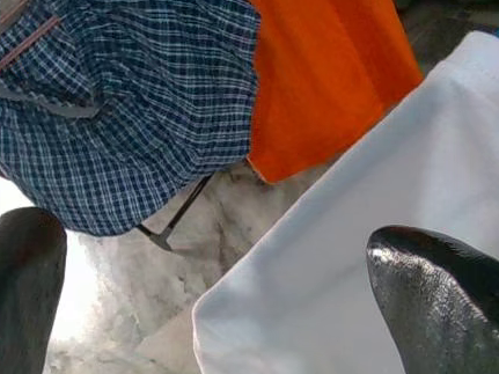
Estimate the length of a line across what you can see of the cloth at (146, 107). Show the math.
Physical size ≈ 36.7 cm
Edge pixels: (18, 19), (227, 163)
Size in the image = √((227 − 18)² + (163 − 19)²) = 254 px
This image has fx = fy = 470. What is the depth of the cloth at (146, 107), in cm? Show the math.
Distance from the camera = focal length × physical size ÷ size in the image = 470 × 36.7 ÷ 254 = 67.9 cm
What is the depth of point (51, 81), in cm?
68.8
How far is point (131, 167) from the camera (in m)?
0.73
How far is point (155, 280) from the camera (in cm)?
118.8
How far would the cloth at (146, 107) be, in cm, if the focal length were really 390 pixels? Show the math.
Distance from the camera = focal length × physical size ÷ size in the image = 390 × 36.7 ÷ 254 = 56.4 cm
